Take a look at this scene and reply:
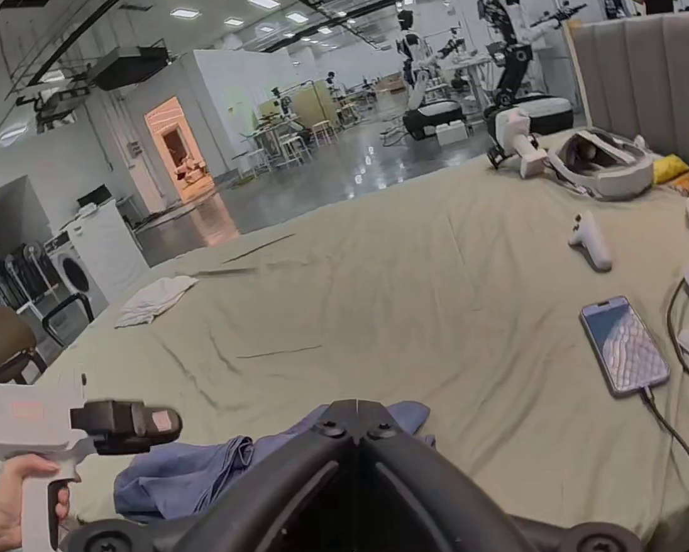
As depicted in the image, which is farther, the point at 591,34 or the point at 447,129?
the point at 447,129

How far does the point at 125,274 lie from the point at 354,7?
23.673 ft

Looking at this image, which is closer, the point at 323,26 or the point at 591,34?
the point at 591,34

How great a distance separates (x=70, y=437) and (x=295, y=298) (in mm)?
530

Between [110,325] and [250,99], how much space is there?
7.37 metres

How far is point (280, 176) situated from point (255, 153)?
5.083ft

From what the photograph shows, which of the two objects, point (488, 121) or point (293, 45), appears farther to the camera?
point (293, 45)

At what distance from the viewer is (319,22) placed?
6429 millimetres

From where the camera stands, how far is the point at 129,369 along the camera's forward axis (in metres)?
0.75

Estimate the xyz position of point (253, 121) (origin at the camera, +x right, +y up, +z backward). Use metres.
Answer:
(-2.025, 3.318, -7.134)

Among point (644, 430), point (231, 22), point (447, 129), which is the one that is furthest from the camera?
point (231, 22)

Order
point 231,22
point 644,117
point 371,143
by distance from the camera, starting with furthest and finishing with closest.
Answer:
point 231,22 > point 371,143 > point 644,117

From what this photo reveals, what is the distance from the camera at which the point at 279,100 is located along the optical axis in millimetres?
6673

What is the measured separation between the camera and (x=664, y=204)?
1.617ft

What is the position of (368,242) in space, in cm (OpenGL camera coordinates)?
(5.7, 8.0, -85.6)

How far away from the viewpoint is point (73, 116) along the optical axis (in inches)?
228.17

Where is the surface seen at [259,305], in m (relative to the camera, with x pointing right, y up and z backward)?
(-0.190, -0.067, -0.782)

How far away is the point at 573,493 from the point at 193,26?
8711 millimetres

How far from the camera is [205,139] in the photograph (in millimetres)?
6803

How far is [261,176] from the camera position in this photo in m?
6.10

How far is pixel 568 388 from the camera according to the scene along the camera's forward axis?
337 mm

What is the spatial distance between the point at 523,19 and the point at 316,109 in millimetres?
5404

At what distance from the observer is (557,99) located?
7.240 ft
